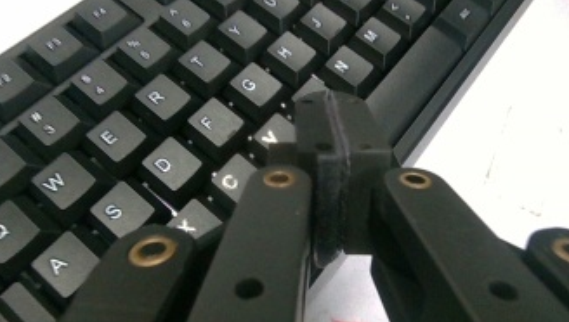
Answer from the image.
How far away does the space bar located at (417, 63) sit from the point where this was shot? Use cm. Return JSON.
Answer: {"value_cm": 13.6}
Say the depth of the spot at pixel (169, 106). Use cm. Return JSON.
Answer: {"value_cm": 12.2}
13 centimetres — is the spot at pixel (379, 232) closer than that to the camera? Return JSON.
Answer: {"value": true}
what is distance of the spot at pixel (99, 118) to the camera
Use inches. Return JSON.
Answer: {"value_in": 4.8}
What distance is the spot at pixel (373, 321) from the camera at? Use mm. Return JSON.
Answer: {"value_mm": 118}
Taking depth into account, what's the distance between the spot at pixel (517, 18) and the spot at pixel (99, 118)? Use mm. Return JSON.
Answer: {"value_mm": 185}
